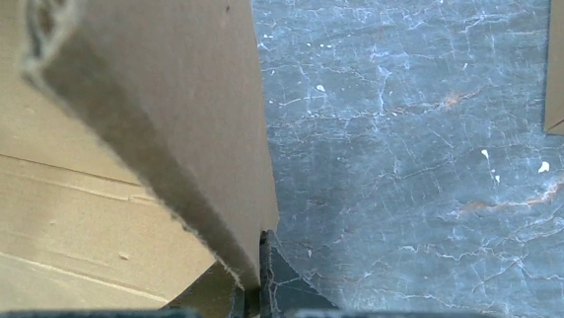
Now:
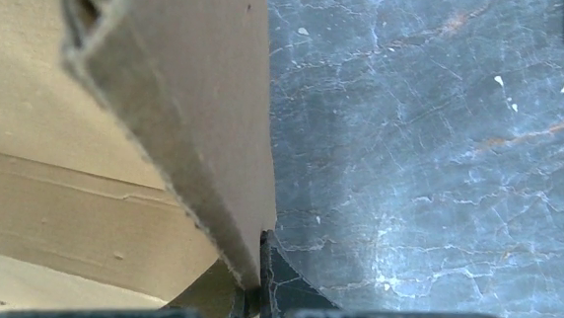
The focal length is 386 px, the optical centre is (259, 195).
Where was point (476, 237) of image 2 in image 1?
[455, 291]
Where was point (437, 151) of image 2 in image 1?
[425, 206]
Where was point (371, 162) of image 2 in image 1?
[365, 207]
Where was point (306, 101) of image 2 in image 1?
[314, 146]
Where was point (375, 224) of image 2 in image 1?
[361, 265]
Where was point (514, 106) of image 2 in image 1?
[497, 177]
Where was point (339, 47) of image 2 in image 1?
[350, 106]
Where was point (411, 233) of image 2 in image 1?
[394, 278]
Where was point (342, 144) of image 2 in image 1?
[341, 188]
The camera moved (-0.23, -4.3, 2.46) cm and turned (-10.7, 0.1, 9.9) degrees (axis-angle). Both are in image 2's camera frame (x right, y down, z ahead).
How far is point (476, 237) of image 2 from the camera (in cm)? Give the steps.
Same point in image 1: (455, 291)
Lens distortion: small
With the camera's turn undone = (455, 291) rotated by (10.7, -0.1, -9.9) degrees = (457, 183)
Disparity in y = 183 − 237 = -54 px
Pixels from centre = 183 − 195 = -12 px
Depth = (focal length × move down − pixels from centre × move ahead) ÷ disparity = (386 × (-4.3) − (-12) × 2.46) ÷ (-54) = (-1659.8 − (-29.52)) ÷ (-54) = -1630.28 ÷ (-54) = 30.2 cm
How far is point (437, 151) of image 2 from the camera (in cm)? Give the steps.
Same point in image 1: (425, 206)
Lens distortion: small
With the camera's turn undone = (425, 206) rotated by (10.7, -0.1, -9.9) degrees = (420, 104)
Disparity in y = 104 − 151 = -47 px
Pixels from centre = 104 − 195 = -91 px
Depth = (focal length × move down − pixels from centre × move ahead) ÷ disparity = (386 × (-4.3) − (-91) × 2.46) ÷ (-47) = (-1659.8 − (-223.86)) ÷ (-47) = -1435.94 ÷ (-47) = 30.6 cm
